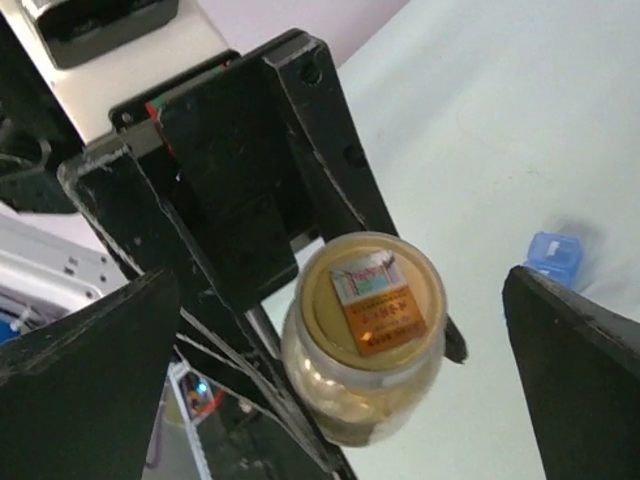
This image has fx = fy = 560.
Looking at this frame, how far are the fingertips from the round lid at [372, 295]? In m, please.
About 0.010 meters.
